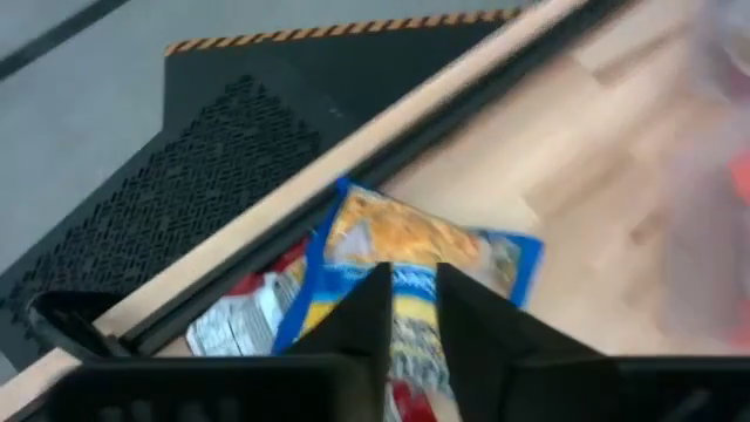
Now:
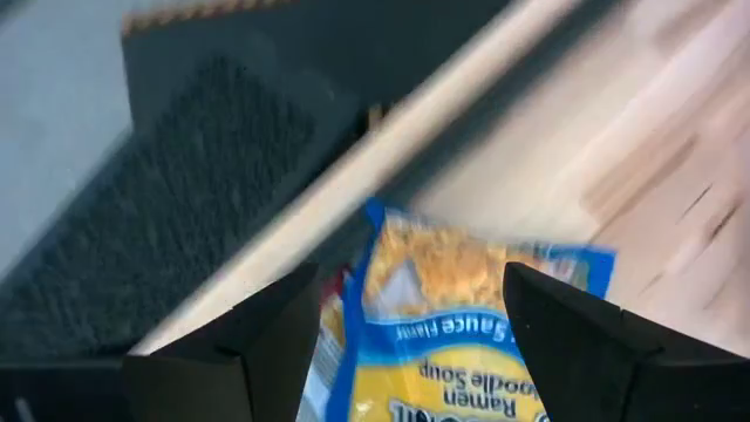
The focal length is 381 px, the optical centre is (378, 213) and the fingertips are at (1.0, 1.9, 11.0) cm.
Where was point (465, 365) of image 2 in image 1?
[401, 310]
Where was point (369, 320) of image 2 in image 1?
[326, 265]
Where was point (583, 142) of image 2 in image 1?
[529, 150]
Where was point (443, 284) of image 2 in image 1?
[390, 242]
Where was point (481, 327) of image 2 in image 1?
[416, 282]
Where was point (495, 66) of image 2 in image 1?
[461, 82]
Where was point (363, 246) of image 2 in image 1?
[330, 211]
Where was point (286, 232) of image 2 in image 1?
[274, 201]
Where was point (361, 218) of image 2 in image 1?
[333, 191]
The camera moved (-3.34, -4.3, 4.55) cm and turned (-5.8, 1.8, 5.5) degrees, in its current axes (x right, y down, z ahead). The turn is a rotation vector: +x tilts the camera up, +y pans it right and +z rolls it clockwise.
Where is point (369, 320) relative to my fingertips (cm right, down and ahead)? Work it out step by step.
Same point in image 1: (326, 265)
Lens distortion: small
Without the rotation = (326, 265) rotated by (5.8, -1.8, -5.5) degrees = (318, 232)
Shift in y = 232 - 320 = -88 px
Pixels from centre = 232 - 213 = 19 px
Depth = (focal length * move down - pixels from centre * move ahead) / shift = (381 * (-4.3) - 19 * 4.55) / (-88) = (-1638.3 - 86.45) / (-88) = -1724.75 / (-88) = 19.6 cm
Right of the camera = (x - centre x) * depth / focal length = (369 - 378) * 19.6 / 381 = -0.5 cm
Down from the camera = (y - centre y) * depth / focal length = (320 - 213) * 19.6 / 381 = 5.5 cm
From the fingertips = (right, down, depth) - fingertips = (-0.5, 5.5, 19.6) - (1.0, 1.9, 11.0) = (-1.5, 3.6, 8.6) cm
If I closed now, would that point be between the fingertips? no
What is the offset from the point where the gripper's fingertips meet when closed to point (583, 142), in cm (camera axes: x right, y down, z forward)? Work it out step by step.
Same point in image 1: (529, 150)
Lens distortion: small
Without the rotation = (529, 150) rotated by (5.8, -1.8, -5.5) degrees = (510, 97)
Shift in x = 510 - 583 = -73 px
Pixels from centre = 510 - 378 = 132 px
Depth = (focal length * move right - pixels from centre * move ahead) / shift = (381 * (-3.34) - 132 * 4.55) / (-73) = (-1272.54 - 600.6) / (-73) = -1873.14 / (-73) = 25.7 cm
Right of the camera ≈ 14.0 cm
Down from the camera ≈ -4.9 cm
From the fingertips = (right, down, depth) - fingertips = (14.0, -4.9, 25.7) - (1.0, 1.9, 11.0) = (13.0, -6.8, 14.7) cm
If I closed now, would that point be between the fingertips? no
